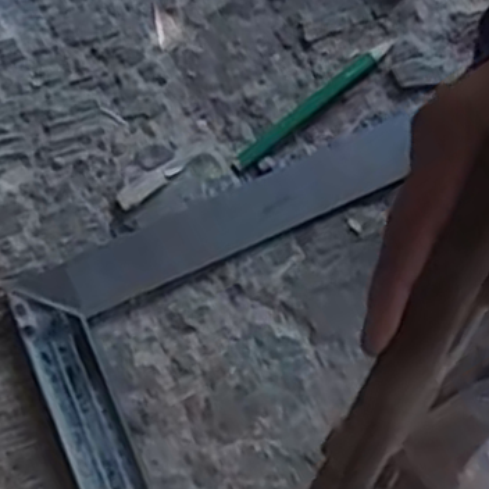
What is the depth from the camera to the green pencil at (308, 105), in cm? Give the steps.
Edge pixels: (234, 169), (392, 41)
Real size parallel to the image plane: about 13.8 cm
Apparent size = sqrt((392 - 234)^2 + (169 - 41)^2) = 203 px
Focal length: about 970 px
Depth = focal length * real size / apparent size = 970 * 13.8 / 203 = 65.9 cm
